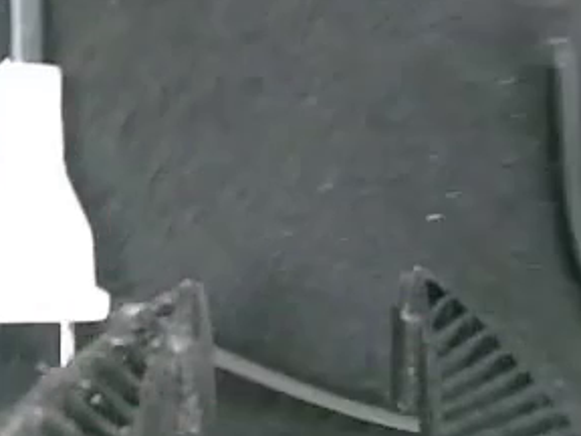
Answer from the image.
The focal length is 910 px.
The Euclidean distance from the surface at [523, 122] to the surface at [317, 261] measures 4.8 cm.
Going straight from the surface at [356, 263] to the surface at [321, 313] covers 1.1 cm.
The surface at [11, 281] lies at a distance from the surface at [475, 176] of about 8.3 cm.
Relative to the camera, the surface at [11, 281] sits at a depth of 13.8 cm.
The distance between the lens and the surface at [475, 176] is 16.8 cm.
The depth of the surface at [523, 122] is 17.1 cm.
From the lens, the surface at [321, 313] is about 15.9 cm away.
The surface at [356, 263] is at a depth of 16.1 cm.
